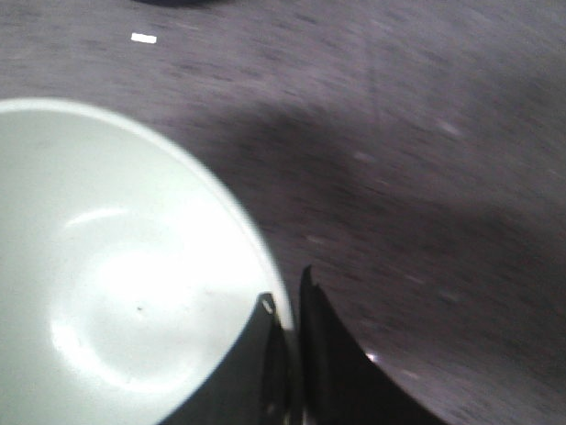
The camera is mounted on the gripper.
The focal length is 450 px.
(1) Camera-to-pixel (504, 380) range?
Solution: That's 18.8 centimetres.
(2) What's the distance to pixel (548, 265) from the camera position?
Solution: Approximately 18.6 centimetres.
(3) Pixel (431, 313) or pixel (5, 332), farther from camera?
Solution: I think pixel (431, 313).
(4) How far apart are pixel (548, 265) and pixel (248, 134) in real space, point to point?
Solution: Somewhere around 14.1 centimetres.
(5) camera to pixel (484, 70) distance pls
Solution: 19.5 centimetres, roughly.
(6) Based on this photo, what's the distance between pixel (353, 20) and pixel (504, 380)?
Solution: Somewhere around 16.8 centimetres.
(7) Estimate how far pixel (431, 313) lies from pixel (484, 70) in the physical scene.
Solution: That's roughly 10.7 centimetres.
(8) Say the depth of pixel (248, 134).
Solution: 21.6 centimetres.
